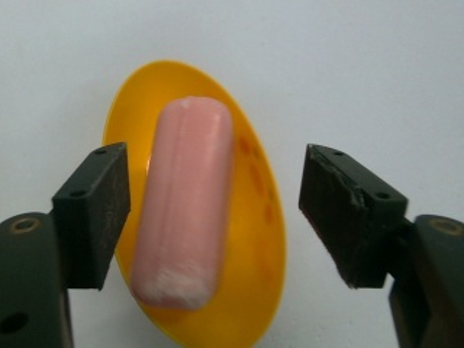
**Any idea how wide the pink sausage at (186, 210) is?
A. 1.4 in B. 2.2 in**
A

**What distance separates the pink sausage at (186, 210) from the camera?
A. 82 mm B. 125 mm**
B

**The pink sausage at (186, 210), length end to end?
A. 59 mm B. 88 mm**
B

